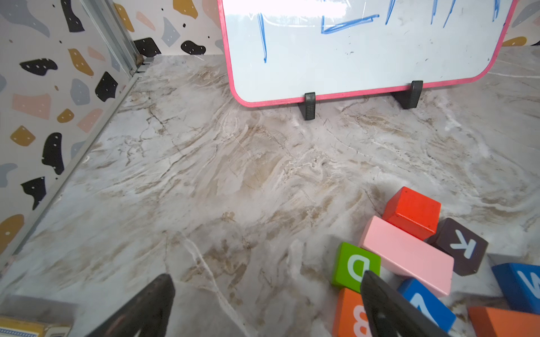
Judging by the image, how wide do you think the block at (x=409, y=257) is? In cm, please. Roughly 3.0 cm.
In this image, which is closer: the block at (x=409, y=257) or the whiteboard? The block.
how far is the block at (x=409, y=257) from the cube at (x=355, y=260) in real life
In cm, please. Roughly 4.0 cm.
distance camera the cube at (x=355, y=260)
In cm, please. Roughly 14.1 cm.
